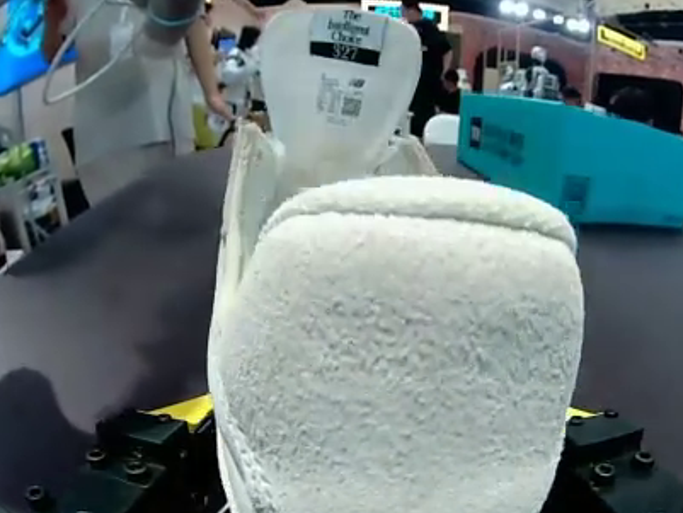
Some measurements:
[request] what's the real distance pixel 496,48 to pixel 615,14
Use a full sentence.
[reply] Measured in 3D, the distance from pixel 496,48 to pixel 615,14 is 244.9 cm.
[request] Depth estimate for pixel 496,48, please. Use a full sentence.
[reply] The depth at pixel 496,48 is 513.4 cm.
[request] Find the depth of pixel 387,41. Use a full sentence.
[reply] Seen from the camera, pixel 387,41 lies at a depth of 13.6 cm.
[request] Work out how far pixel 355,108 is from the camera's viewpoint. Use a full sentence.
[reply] The distance between the camera and pixel 355,108 comes out to 15.8 cm.
